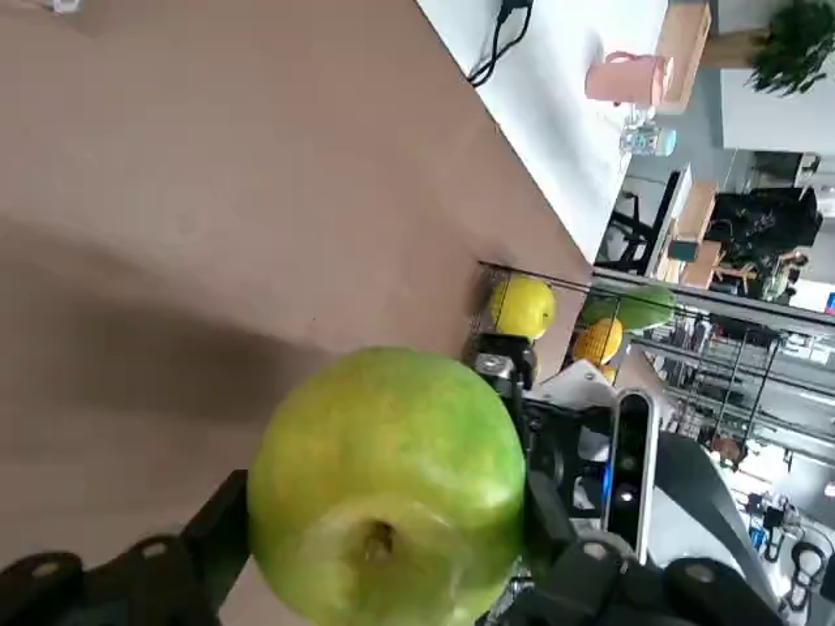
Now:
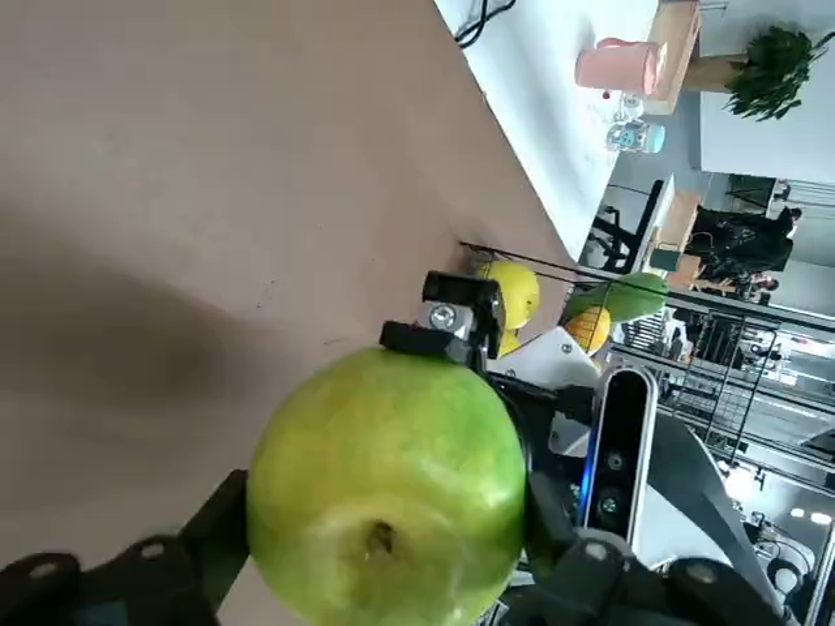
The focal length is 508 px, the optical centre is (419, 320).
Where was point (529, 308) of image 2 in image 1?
[545, 320]
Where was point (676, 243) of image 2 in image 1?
[694, 232]
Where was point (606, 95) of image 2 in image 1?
[616, 104]
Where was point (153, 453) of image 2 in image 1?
[223, 473]
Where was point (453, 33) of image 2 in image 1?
[466, 74]
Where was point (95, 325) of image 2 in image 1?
[177, 372]
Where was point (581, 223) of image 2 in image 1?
[597, 224]
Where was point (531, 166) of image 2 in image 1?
[545, 181]
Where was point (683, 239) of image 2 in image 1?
[701, 228]
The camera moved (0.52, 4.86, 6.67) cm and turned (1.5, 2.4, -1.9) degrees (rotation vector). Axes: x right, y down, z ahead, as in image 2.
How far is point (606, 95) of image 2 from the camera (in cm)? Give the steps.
In image 1: (616, 104)
Lens distortion: small
With the camera's turn undone = (616, 104) rotated by (-1.5, -2.4, 1.9) degrees = (597, 129)
Shift in y = 129 - 95 = 34 px
Pixels from centre = 129 - 320 = -191 px
Depth = (focal length * move down - pixels from centre * move ahead) / shift = (508 * 4.86 - (-191) * 6.67) / 34 = (2468.88 - (-1273.97)) / 34 = 3742.85 / 34 = 110.1 cm
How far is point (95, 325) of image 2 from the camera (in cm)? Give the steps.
In image 1: (177, 372)
Lens distortion: small
With the camera's turn undone = (177, 372) rotated by (-1.5, -2.4, 1.9) degrees = (148, 378)
Shift in x = 148 - 95 = 53 px
Pixels from centre = 148 - 419 = -271 px
Depth = (focal length * move right - pixels from centre * move ahead) / shift = (508 * 0.52 - (-271) * 6.67) / 53 = (264.16 - (-1807.57)) / 53 = 2071.73 / 53 = 39.1 cm
